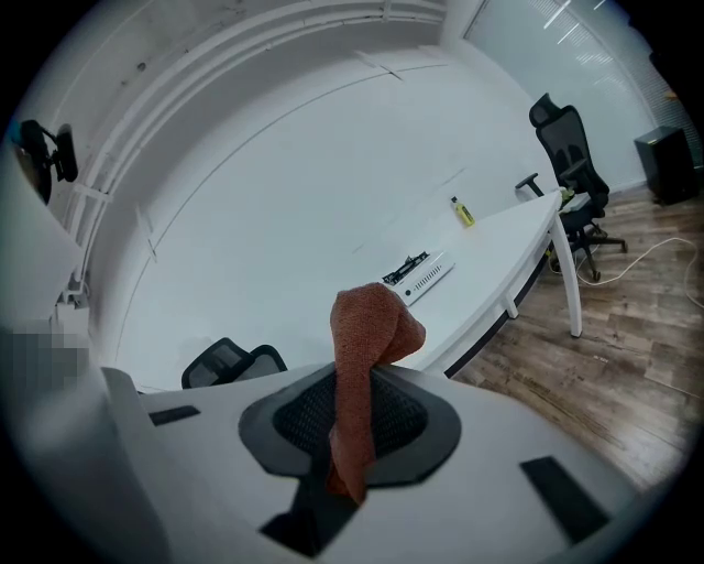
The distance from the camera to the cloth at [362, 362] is 3.5 in.
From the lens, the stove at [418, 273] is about 23.5 in away.
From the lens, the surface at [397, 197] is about 35.7 in away.
